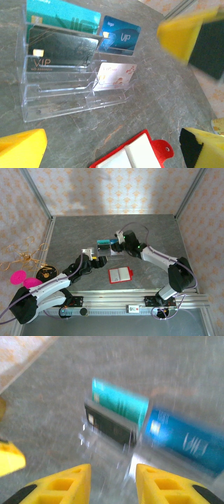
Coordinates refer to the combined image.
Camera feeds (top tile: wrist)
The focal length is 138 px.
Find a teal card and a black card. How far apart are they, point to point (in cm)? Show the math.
Teal card: pixel (63, 15), depth ≈ 16.4 cm
Black card: pixel (59, 49), depth ≈ 16.7 cm
Gap across the image ≈ 4.0 cm
Depth gap = 16.7 - 16.4 = 0.3 cm
Distance = √(gap across the image² + depth gap²) = √(4.0² + 0.3²) = 4.0 cm
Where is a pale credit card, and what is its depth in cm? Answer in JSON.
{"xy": [113, 74], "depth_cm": 25.1}
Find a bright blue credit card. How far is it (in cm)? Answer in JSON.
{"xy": [119, 37], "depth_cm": 22.6}
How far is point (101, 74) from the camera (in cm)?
23.1
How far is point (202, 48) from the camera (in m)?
0.113
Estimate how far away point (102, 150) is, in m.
0.228
